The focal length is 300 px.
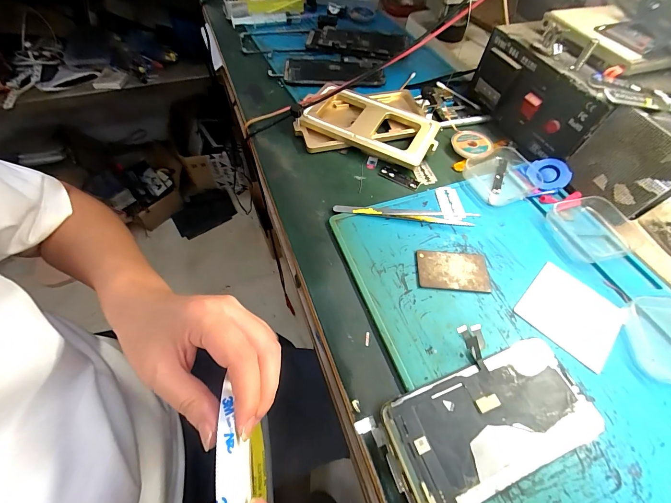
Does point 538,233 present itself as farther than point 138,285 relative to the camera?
Yes

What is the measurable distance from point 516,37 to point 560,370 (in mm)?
330

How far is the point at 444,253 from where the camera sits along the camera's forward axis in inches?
10.35

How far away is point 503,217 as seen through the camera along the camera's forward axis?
29.1 centimetres

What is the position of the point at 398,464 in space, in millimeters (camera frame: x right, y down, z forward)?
(38, 128, 177)

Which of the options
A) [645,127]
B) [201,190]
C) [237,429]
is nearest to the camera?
[237,429]

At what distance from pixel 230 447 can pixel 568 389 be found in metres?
0.23

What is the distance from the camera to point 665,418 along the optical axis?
0.654 ft

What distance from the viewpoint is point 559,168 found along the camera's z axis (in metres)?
0.30

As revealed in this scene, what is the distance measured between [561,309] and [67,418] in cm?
39.8

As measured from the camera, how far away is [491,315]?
0.24 metres

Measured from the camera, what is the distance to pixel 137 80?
2.690 feet

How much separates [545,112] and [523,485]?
1.058 ft

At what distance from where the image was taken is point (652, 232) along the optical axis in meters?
0.29

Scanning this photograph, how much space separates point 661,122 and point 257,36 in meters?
0.52

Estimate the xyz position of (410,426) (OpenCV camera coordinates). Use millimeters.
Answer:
(48, 112, 188)

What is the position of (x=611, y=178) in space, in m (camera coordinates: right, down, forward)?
(0.262, -0.069, 0.282)

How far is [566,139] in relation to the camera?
0.29m

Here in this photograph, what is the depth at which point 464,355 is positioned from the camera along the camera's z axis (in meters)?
0.22

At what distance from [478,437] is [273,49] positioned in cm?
53.2

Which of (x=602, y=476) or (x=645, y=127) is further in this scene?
(x=645, y=127)

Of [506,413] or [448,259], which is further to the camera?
[448,259]

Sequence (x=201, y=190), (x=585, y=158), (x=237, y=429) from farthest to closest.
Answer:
(x=201, y=190), (x=585, y=158), (x=237, y=429)
